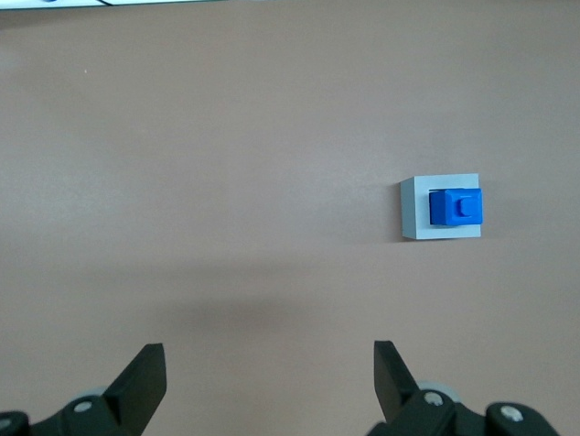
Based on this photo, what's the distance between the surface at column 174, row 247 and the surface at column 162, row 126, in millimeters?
206 millimeters
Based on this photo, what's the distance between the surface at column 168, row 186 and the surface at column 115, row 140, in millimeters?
122 millimeters
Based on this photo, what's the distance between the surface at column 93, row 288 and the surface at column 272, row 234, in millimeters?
323 millimeters
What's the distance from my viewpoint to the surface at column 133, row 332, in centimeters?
60.5 centimeters
